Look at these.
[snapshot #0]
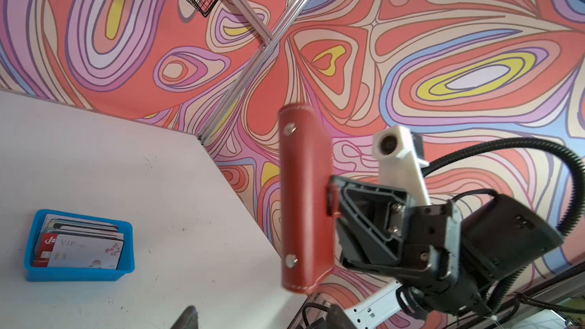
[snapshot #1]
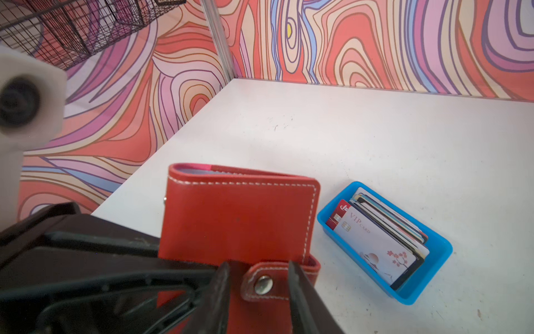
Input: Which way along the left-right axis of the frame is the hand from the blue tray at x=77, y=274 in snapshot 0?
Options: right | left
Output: right
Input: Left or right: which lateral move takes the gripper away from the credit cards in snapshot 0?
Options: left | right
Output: right
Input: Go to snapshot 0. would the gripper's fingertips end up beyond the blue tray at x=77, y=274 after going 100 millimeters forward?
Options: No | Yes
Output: No
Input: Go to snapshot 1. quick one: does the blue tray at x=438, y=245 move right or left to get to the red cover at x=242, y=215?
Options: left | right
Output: left
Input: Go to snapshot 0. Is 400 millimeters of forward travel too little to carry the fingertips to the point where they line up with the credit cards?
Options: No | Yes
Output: No
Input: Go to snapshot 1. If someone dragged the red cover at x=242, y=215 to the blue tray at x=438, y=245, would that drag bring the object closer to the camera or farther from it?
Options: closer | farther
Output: farther
